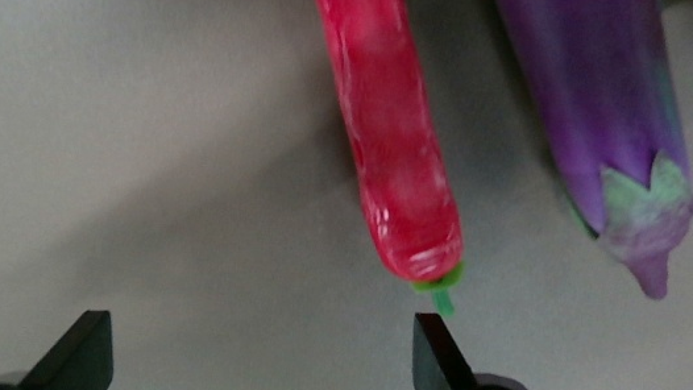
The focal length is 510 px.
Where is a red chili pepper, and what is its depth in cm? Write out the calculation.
Location: (405, 191)
Opposite edges: (330, 54), (411, 36)
Apparent size = sqrt((411 - 330)^2 + (54 - 36)^2) = 83 px
True size: about 2.4 cm
Distance = focal length * true size / apparent size = 510 * 2.4 / 83 = 14.7 cm
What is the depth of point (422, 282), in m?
0.17
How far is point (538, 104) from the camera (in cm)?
16.0
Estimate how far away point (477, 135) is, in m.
0.18
